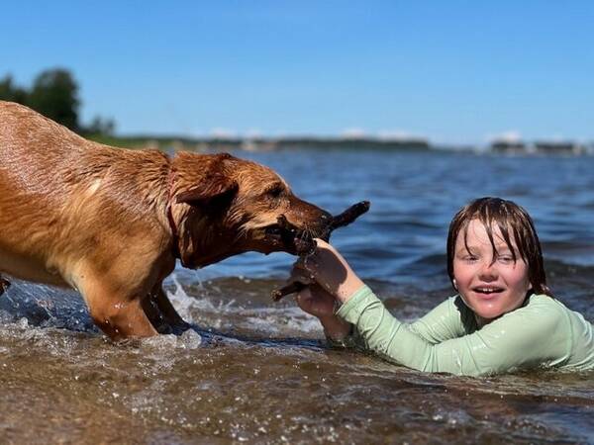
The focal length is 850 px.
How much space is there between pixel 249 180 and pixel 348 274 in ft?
2.97

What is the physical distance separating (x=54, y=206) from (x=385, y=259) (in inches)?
283

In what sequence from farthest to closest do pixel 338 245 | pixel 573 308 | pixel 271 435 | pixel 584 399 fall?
pixel 338 245
pixel 573 308
pixel 584 399
pixel 271 435

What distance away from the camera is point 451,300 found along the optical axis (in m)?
6.23

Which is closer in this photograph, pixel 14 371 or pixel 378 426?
pixel 378 426

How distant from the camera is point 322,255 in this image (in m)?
5.61

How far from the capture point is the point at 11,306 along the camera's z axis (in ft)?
23.0

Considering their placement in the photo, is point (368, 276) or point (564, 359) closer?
point (564, 359)

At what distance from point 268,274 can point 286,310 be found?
6.53 ft

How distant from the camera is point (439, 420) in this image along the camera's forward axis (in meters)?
4.27

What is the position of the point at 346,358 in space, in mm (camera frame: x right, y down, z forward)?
(328, 911, 5691)

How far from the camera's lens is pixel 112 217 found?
548cm

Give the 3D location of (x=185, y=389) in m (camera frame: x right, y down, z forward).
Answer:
(-0.62, 0.92, 4.70)

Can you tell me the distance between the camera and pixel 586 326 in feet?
18.6

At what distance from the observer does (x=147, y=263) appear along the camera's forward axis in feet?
17.9

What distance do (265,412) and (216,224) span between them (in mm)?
1658

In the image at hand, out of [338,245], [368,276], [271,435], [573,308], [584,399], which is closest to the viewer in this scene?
[271,435]

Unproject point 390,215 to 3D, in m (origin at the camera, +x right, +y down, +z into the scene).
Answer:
(1.98, -0.16, 17.98)

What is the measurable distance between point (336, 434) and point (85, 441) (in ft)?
3.87

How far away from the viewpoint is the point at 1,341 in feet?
18.4

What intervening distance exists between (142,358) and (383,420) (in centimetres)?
171

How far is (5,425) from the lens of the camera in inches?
162
